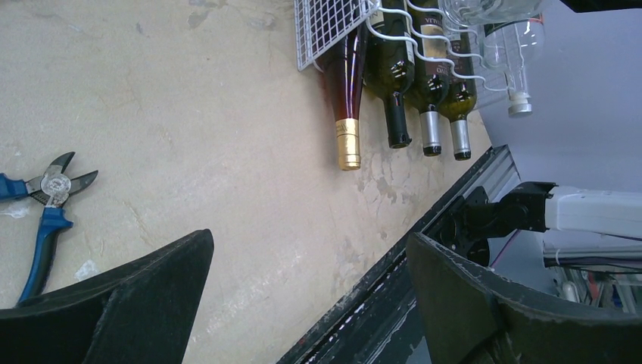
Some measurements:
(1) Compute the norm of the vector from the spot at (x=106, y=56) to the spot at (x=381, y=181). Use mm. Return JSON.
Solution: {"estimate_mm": 373}
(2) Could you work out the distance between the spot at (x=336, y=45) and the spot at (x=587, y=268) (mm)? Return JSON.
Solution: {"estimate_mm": 800}
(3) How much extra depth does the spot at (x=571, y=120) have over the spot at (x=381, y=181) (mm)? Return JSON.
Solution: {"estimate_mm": 179}
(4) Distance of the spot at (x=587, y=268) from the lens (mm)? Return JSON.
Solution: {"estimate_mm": 769}
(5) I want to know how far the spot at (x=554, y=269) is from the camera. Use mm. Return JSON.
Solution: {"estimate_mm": 826}
